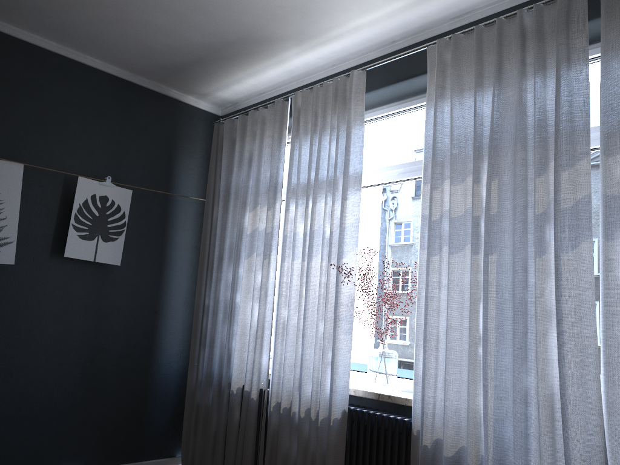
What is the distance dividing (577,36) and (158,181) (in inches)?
121

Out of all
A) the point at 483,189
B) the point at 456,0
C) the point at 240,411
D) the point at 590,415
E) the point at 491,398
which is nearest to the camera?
the point at 590,415

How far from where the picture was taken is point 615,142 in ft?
7.33

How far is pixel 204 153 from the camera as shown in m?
4.61

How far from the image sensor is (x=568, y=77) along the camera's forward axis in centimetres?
239

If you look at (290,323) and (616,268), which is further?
(290,323)

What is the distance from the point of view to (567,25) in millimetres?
2422

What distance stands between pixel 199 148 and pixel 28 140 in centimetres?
136

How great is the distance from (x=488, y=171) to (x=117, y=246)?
8.66 ft

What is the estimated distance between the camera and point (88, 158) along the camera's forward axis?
3.89 m

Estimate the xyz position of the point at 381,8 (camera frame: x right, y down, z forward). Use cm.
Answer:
(41, -133, 306)

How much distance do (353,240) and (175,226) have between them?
180 centimetres

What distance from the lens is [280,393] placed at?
3417mm

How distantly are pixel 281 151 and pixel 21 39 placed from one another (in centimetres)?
189

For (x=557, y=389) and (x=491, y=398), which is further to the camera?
(x=491, y=398)

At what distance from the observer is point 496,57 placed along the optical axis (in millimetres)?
2645

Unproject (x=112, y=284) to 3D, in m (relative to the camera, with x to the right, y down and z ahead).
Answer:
(-1.46, 0.32, 3.97)

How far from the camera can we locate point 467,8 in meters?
3.00

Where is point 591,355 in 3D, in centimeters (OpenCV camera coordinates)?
(113, 46, 216)

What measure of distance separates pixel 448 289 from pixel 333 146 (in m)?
1.25

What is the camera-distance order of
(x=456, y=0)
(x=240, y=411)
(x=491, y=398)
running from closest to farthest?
(x=491, y=398), (x=456, y=0), (x=240, y=411)

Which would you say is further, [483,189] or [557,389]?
[483,189]

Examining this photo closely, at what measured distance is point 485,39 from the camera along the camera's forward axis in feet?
9.04
